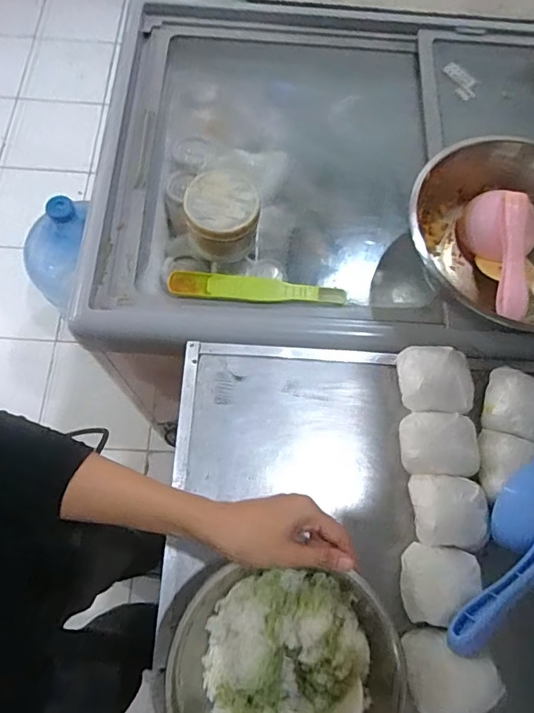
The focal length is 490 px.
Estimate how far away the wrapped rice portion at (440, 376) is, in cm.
54.2
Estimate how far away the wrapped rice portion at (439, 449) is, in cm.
52.2
